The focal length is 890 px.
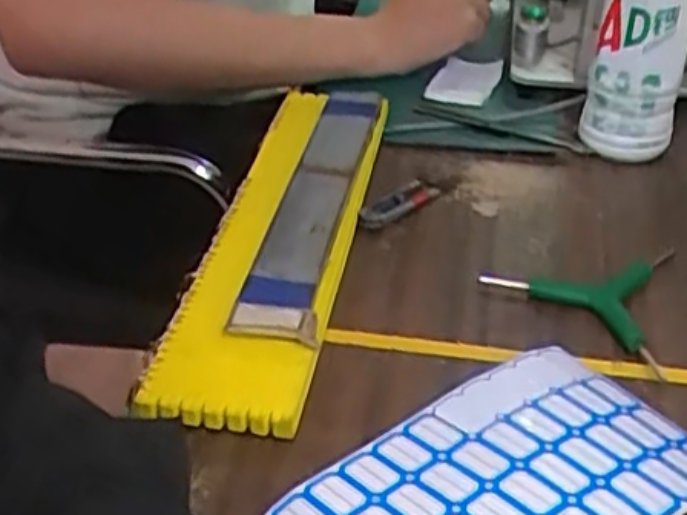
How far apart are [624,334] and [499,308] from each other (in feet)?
0.23

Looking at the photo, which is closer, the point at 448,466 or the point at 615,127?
the point at 448,466

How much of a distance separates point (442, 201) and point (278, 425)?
9.66 inches

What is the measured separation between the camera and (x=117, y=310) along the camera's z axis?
0.91 metres

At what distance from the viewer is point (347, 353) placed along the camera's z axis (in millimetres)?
493

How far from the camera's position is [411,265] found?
1.832 ft

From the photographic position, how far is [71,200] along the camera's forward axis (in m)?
0.84

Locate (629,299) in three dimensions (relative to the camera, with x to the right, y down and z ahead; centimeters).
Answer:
(17.0, 2.5, 53.1)

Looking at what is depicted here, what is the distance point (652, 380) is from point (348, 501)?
19.2 centimetres

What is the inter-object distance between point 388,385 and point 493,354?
6.0 cm

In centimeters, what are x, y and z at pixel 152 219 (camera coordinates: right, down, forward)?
(-17.4, -3.4, 81.4)

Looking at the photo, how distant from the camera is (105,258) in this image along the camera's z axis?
2.866ft

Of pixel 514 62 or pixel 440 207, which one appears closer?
pixel 440 207

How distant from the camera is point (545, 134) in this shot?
682 millimetres

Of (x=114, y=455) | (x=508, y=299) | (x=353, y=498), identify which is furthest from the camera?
(x=508, y=299)

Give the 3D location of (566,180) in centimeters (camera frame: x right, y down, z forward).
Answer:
(16.3, -5.7, 65.2)

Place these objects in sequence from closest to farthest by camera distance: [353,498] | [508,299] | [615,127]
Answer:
1. [353,498]
2. [508,299]
3. [615,127]

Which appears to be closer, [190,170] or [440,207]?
[440,207]

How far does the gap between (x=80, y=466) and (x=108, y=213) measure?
54.6 cm

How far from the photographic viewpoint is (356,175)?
1.964 ft

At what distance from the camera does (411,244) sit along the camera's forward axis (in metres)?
0.58

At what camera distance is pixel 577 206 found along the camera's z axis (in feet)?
2.04

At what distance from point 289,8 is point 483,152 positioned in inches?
10.37
